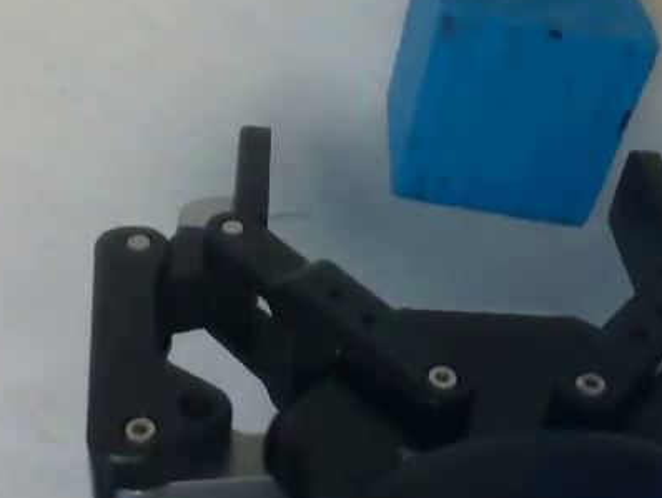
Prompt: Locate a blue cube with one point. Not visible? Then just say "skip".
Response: (518, 70)

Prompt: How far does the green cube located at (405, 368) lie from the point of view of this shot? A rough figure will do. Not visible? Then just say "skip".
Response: skip

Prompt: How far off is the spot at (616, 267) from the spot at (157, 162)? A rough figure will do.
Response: around 6 in

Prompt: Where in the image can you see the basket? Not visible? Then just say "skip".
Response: skip

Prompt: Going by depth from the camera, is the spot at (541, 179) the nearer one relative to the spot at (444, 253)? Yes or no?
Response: yes

